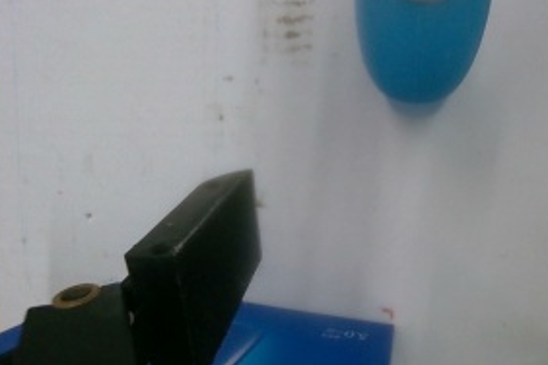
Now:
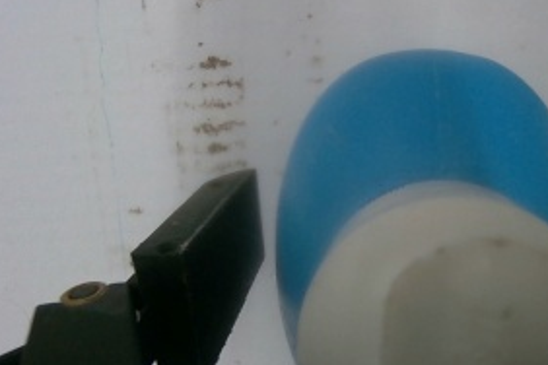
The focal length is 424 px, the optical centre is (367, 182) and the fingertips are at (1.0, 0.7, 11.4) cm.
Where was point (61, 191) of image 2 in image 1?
[178, 60]
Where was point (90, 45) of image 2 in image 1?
out of view
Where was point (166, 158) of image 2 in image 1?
[254, 40]
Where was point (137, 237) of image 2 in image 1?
[227, 98]
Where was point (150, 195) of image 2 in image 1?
[240, 67]
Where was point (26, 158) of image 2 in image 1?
[157, 35]
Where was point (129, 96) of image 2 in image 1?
out of view
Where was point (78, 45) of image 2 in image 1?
out of view
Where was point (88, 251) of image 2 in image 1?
[192, 106]
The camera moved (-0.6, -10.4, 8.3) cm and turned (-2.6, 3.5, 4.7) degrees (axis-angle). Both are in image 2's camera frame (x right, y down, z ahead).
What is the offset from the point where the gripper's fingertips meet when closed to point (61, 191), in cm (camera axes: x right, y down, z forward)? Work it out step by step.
Match in image 1: (178, 60)
Lens distortion: small
Without the rotation = (178, 60) rotated by (2.6, -3.5, -4.7) degrees = (132, 53)
Disparity in y = 53 - 191 = -138 px
Pixels from centre = 53 - 182 = -129 px
Depth = (focal length * move down - pixels from centre * move ahead) / disparity = (424 * (-10.4) - (-129) * 8.3) / (-138) = (-4409.6 - (-1070.7)) / (-138) = -3338.9 / (-138) = 24.2 cm
Right of the camera ~ -17.7 cm
Down from the camera ~ 0.5 cm
Offset = (right, down, depth) - fingertips = (-17.7, 0.5, 24.2) - (1.0, 0.7, 11.4) = (-18.7, -0.2, 12.8) cm
Would closing now pinch that exact spot? no
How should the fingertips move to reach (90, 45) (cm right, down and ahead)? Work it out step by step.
Match in image 1: out of view, so can't triangulate
Depth by eye ~ 22.4 cm
Right of the camera ~ -14.9 cm
Down from the camera ~ -7.4 cm
Offset = (right, down, depth) - fingertips = (-14.9, -7.4, 22.4) - (1.0, 0.7, 11.4) = (-15.9, -8.1, 11.0) cm
Would closing now pinch that exact spot? no
